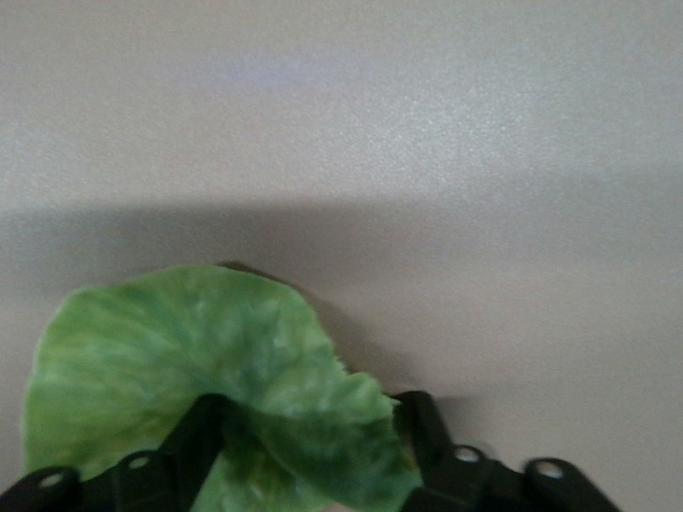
Q: What's the depth to point (126, 186)?
Options: 27 centimeters | 13 centimeters
A: 13 centimeters
Q: At what distance from the camera does point (340, 44) appear?
Options: 13 centimeters | 21 centimeters | 8 centimeters
A: 13 centimeters
Q: Give me the depth of point (161, 265).
Options: 20 centimeters | 10 centimeters | 14 centimeters
A: 14 centimeters
Q: How far from the camera would you say point (45, 378) is?
Options: 13 centimeters | 8 centimeters | 21 centimeters
A: 13 centimeters
Q: From the camera's point of view, is point (658, 229) more than 6 centimeters away?
Options: No | Yes
A: Yes
